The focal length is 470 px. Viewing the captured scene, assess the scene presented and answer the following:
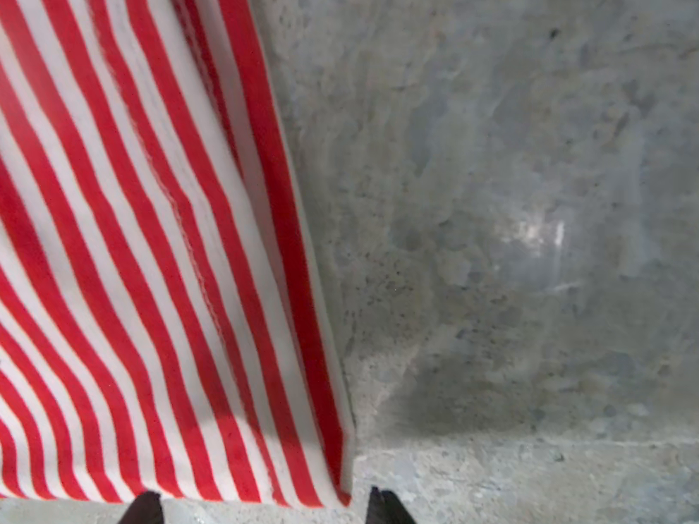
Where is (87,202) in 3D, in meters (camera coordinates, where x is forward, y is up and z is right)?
(0.090, 0.012, -0.055)

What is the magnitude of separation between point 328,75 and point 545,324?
0.062 m

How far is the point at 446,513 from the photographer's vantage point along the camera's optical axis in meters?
0.123

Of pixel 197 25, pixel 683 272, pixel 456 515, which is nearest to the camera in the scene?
pixel 197 25

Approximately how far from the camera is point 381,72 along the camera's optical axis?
8.6 centimetres

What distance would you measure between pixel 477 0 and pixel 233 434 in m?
0.095

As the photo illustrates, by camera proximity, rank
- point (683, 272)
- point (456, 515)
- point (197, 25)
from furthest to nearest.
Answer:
1. point (456, 515)
2. point (683, 272)
3. point (197, 25)

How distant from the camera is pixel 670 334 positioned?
0.344 feet

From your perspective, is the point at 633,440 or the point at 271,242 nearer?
the point at 271,242

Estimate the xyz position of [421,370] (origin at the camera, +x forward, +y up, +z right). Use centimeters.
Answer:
(10.9, -2.2, 1.4)

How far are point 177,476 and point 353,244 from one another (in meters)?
0.071

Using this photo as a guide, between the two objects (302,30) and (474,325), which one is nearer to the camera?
(302,30)

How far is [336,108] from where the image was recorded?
0.289 feet

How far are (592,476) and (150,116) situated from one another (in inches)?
4.59

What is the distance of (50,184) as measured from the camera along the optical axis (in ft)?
0.290

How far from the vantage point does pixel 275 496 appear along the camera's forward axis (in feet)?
0.376

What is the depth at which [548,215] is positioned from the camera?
9.6cm

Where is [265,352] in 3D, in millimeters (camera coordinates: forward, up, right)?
(101, -18, -19)

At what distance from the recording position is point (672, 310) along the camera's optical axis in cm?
10.3

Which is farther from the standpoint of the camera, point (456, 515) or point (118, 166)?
point (456, 515)

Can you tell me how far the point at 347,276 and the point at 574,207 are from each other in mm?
42

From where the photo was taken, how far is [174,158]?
0.283ft
